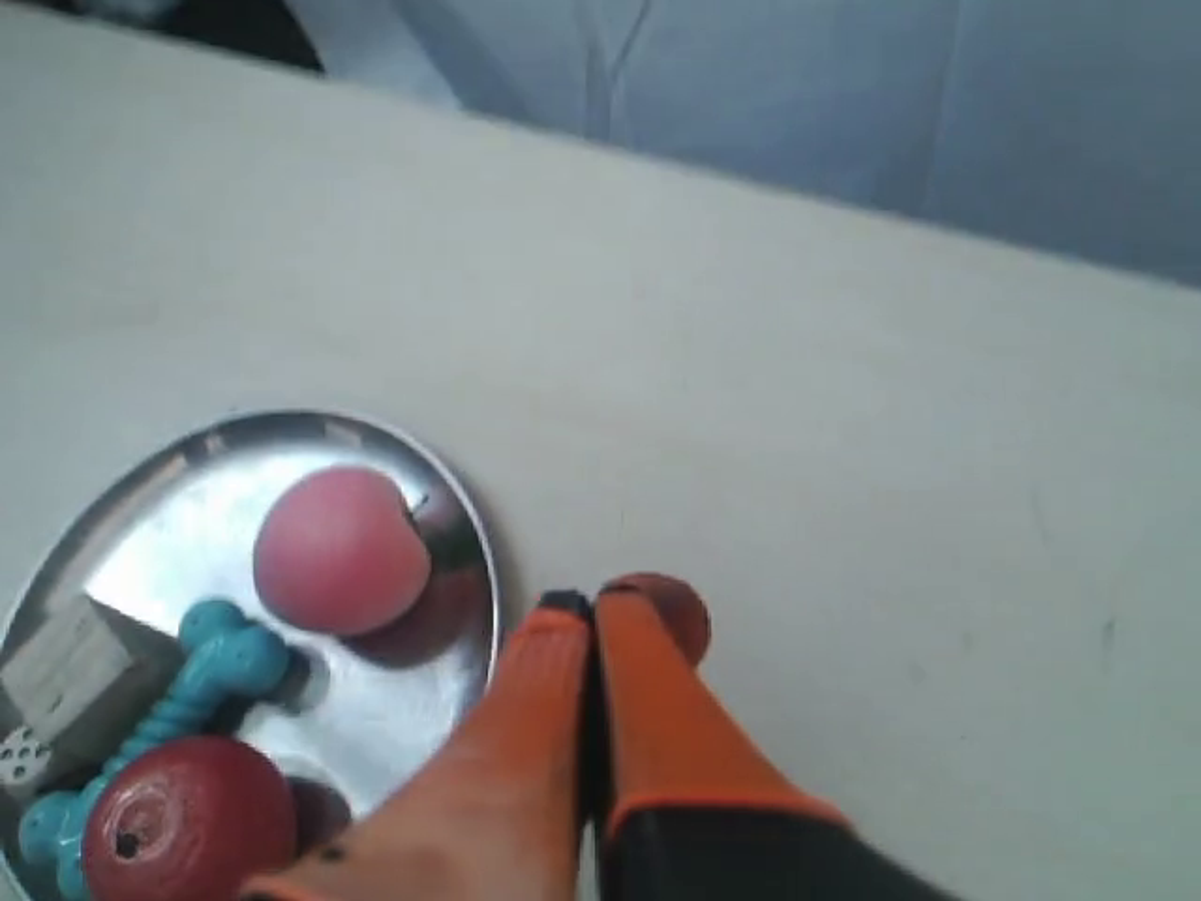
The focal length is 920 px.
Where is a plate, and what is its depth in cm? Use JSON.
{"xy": [169, 505], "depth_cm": 50.1}
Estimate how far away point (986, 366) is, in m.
0.455
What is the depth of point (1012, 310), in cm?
46.5
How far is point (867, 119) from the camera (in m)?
0.596
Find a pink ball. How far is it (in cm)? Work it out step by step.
Pixel: (344, 549)
Edges: (257, 591), (411, 521)
Size in pixels = √((411 − 257)² + (591 − 521)²) = 169 px
Real size ≈ 7.5 cm
Depth = focal length × real size ÷ size in pixels = 920 × 7.5 ÷ 169 = 40.8 cm
